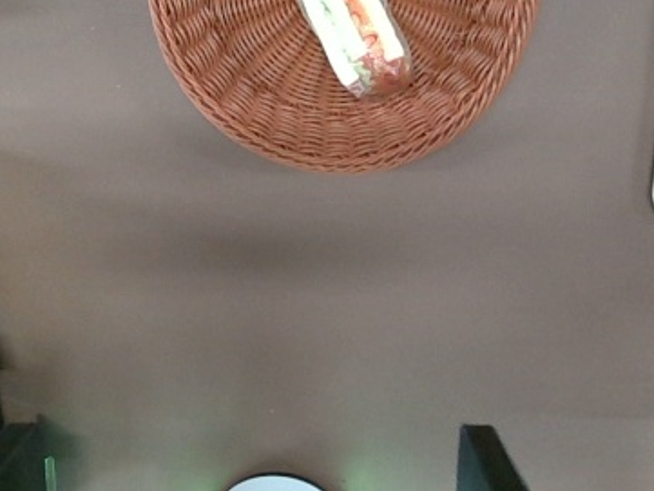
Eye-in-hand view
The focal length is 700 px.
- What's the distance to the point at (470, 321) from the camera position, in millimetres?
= 671
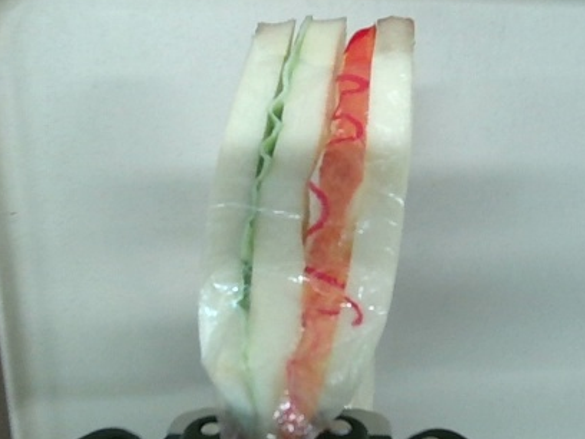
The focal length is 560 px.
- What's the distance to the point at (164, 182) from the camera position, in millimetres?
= 258
